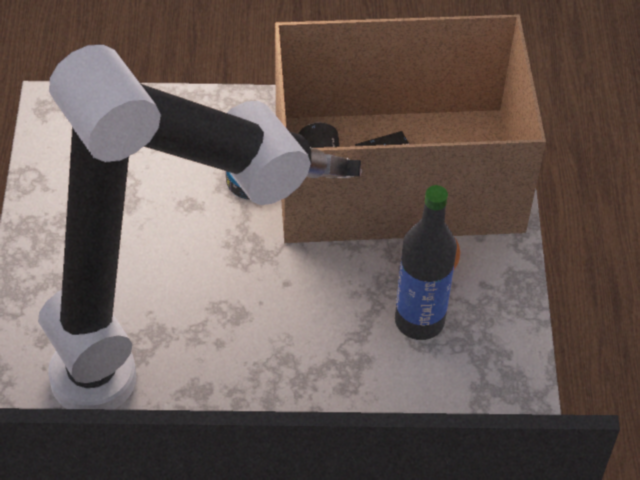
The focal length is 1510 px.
Pixel (602, 364) or pixel (80, 350), farther from camera?
Pixel (602, 364)
Is the bottle at (426, 271) less than 1 metre from the camera?
No
Depth reading at pixel (253, 139)?
~1.93 metres
Compute the depth of pixel (66, 317) in camera coordinates.
~2.03 metres
Say how far pixel (253, 139) is from the bottle at (426, 271).
~0.34 metres
what depth is pixel (411, 101) at
~2.49 metres
